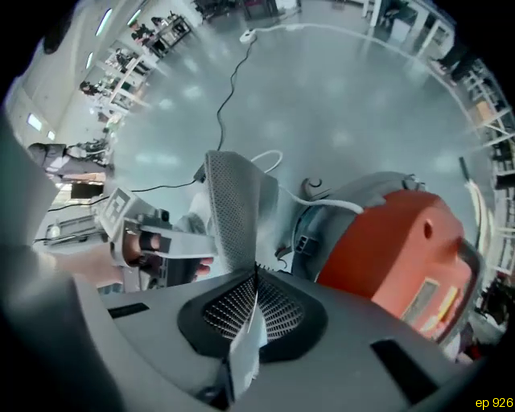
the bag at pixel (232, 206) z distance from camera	10.2 centimetres
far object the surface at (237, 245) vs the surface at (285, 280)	the surface at (237, 245)
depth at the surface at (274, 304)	8.1 centimetres
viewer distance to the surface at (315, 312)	4.6 centimetres
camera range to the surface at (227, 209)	10.0 centimetres
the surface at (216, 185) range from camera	9.6 centimetres
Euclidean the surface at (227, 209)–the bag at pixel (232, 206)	0.5 centimetres
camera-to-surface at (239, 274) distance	8.9 centimetres
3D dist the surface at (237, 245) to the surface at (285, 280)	4.8 centimetres
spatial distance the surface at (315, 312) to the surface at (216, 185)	10.7 centimetres
